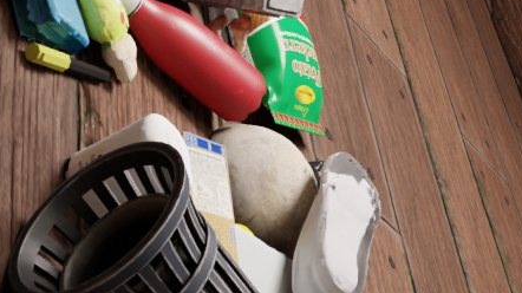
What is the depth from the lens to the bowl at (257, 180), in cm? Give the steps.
Edges: (251, 124), (290, 253)
Physical size across the view ≈ 16.1 cm
Apparent size = sqrt((290 - 251)^2 + (253 - 124)^2) = 135 px
Focal length ≈ 1080 px
Depth = focal length * physical size / apparent size = 1080 * 16.1 / 135 = 128.8 cm
